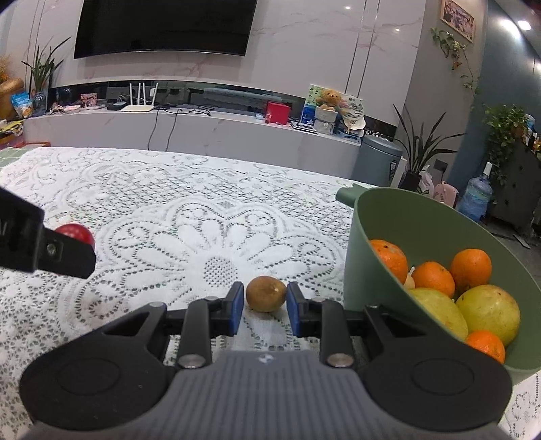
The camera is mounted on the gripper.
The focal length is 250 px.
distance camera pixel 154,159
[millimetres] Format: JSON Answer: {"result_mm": 375}
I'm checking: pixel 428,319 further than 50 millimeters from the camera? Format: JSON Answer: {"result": true}
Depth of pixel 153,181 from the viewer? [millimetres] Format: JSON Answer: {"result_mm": 309}
